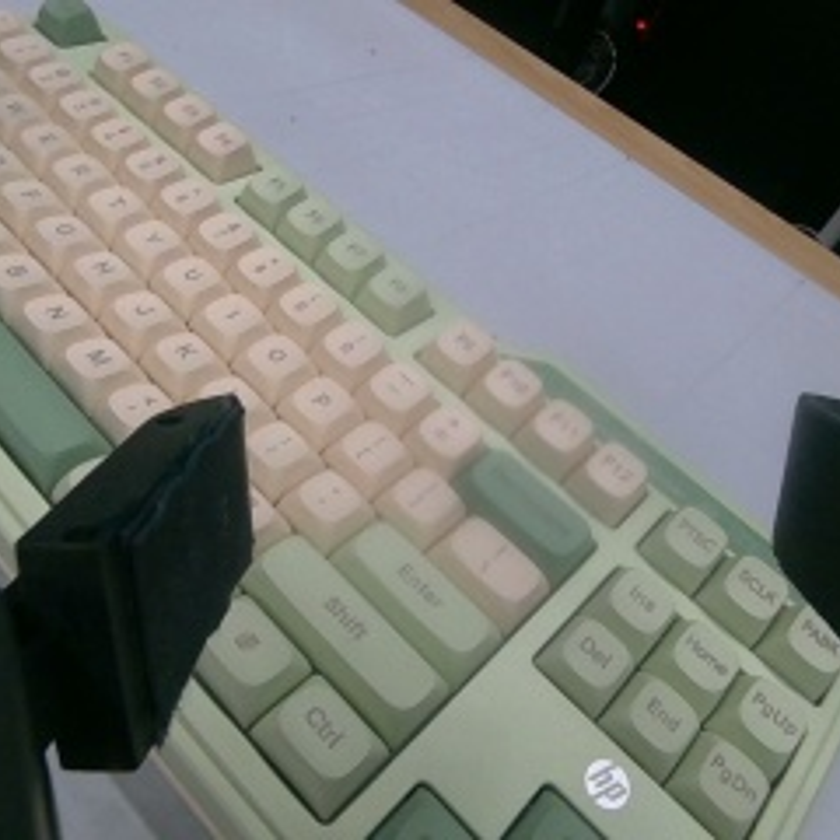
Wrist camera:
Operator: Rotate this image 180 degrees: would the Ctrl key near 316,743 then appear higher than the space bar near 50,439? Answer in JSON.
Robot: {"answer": "yes"}
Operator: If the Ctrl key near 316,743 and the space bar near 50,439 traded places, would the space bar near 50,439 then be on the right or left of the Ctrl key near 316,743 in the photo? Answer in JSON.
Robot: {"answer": "right"}
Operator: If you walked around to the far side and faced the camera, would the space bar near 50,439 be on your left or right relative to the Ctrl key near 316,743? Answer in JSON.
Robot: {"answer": "right"}
